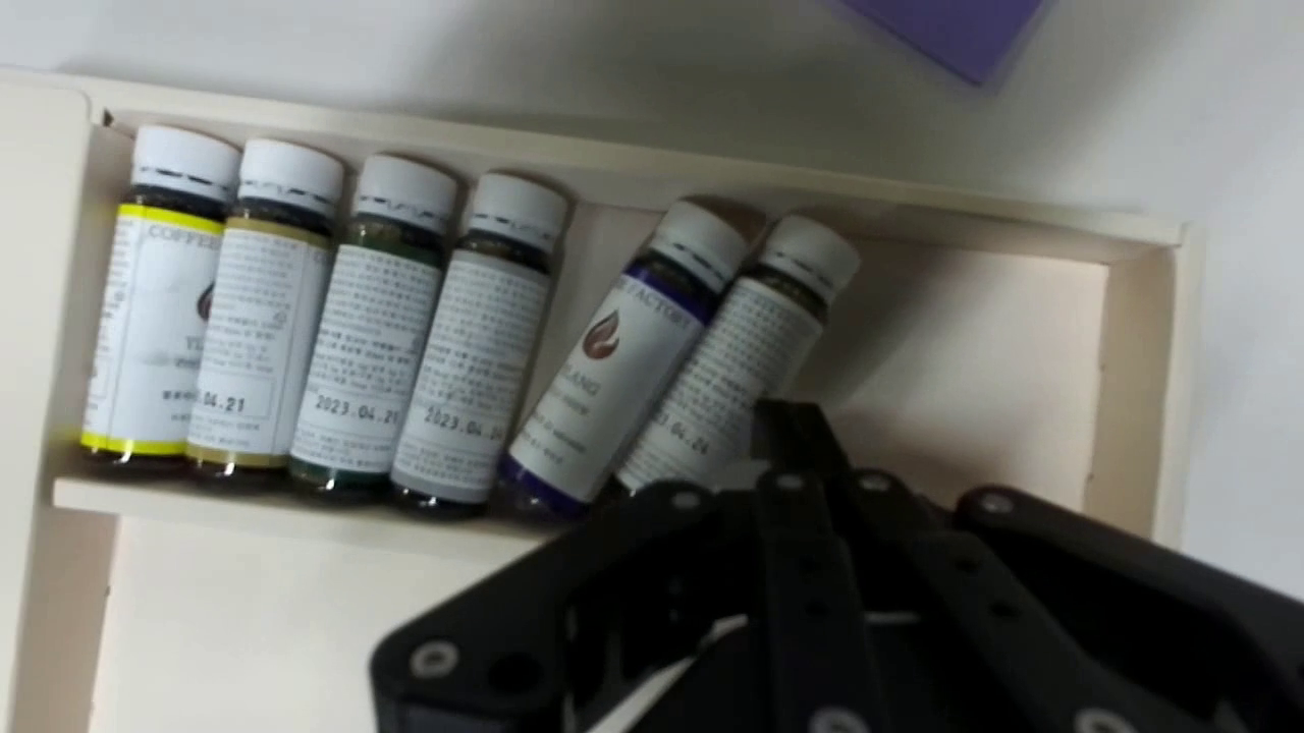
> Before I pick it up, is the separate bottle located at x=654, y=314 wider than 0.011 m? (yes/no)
yes
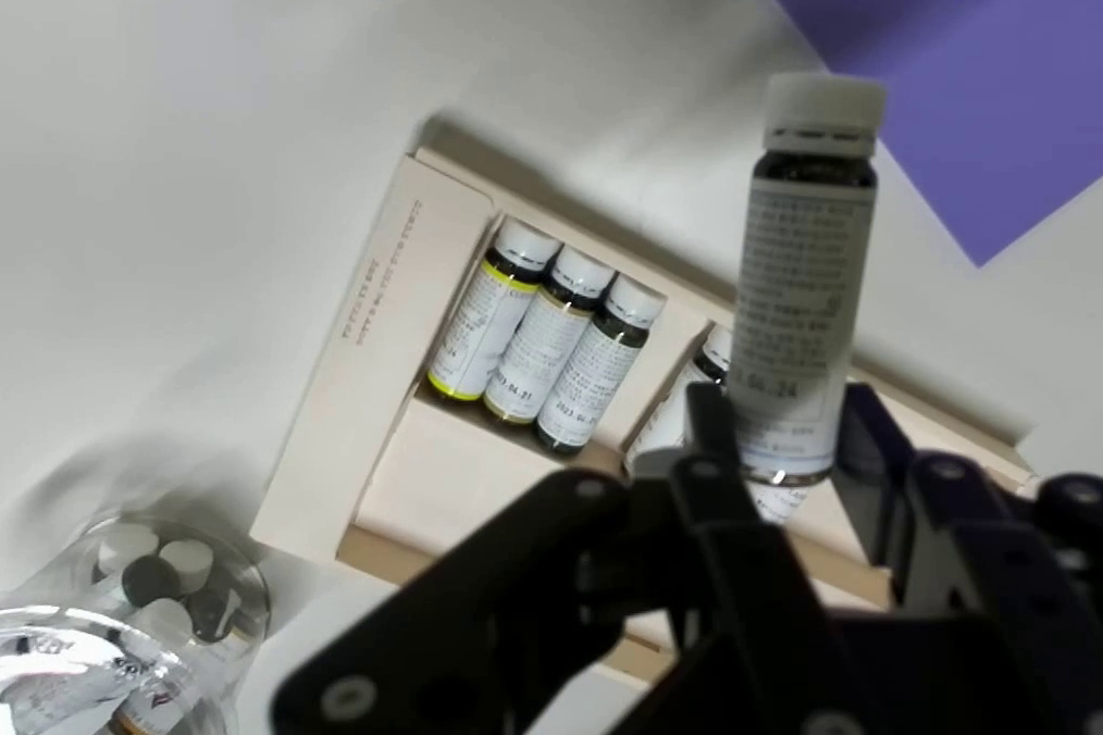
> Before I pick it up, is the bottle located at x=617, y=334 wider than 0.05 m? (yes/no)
no
